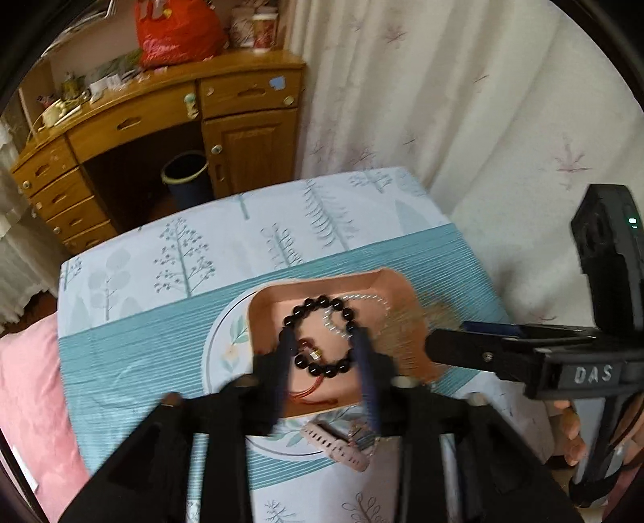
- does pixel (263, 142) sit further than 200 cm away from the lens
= No
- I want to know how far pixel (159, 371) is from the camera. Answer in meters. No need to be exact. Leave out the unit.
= 0.22
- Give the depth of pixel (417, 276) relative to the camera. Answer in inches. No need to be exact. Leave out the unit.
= 13
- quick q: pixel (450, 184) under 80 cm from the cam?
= Yes
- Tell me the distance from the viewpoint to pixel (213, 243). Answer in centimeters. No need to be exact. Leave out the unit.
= 30
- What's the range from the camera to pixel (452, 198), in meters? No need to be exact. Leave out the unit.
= 0.39
